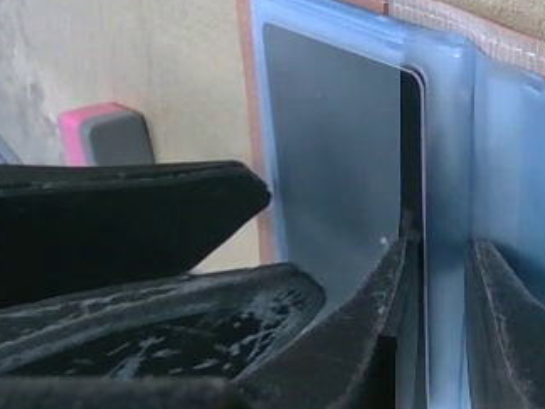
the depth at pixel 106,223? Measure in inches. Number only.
7.3

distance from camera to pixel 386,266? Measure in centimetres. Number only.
12.5

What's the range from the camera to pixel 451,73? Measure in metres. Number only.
0.129

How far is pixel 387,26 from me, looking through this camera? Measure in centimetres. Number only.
14.1

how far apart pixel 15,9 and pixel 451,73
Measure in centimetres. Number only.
32.7

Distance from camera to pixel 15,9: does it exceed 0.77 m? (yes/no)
no

